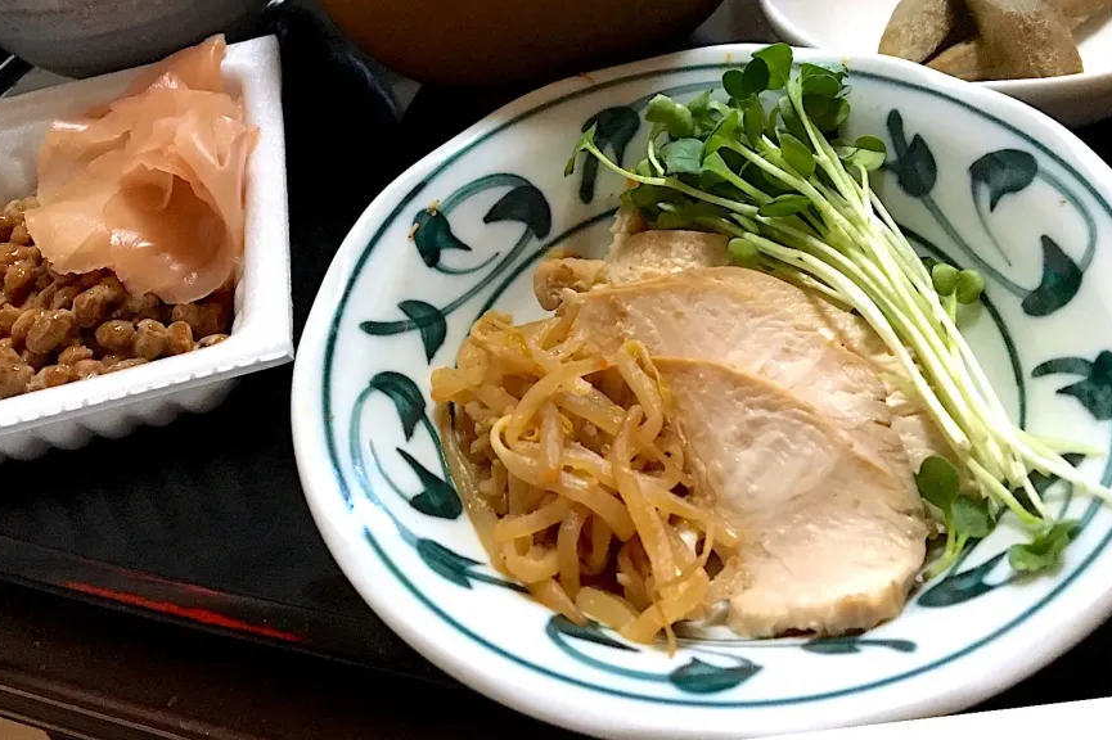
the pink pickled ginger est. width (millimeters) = 51
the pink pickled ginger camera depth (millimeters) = 357
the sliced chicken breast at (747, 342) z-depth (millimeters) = 295
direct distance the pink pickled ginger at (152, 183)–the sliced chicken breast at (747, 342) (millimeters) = 148
